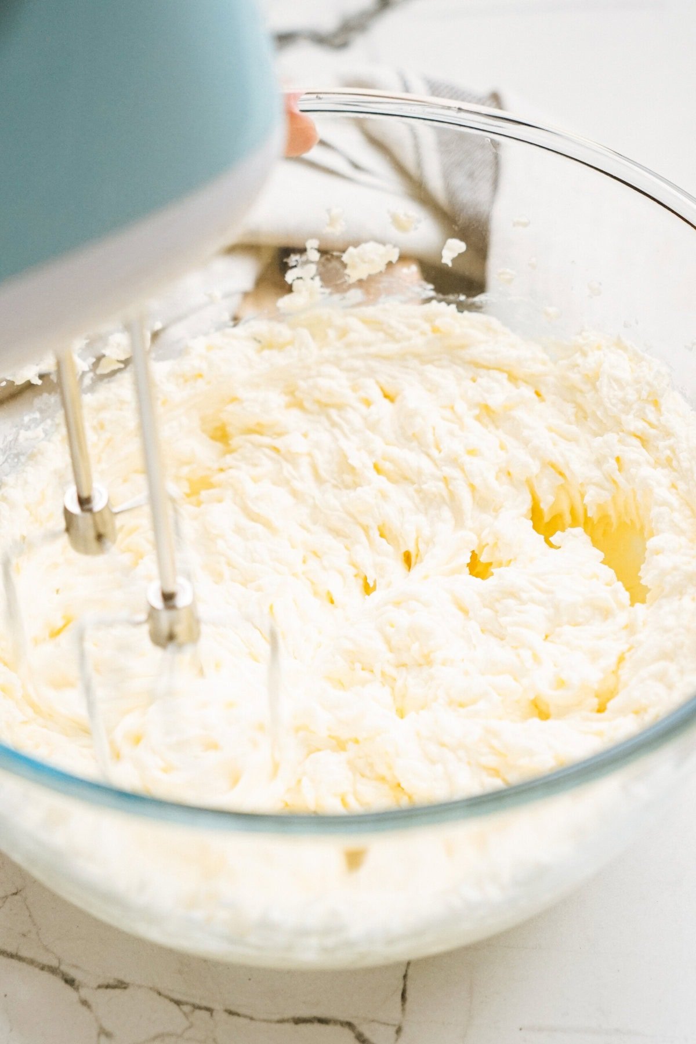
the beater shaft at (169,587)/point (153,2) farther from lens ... the beater shaft at (169,587)
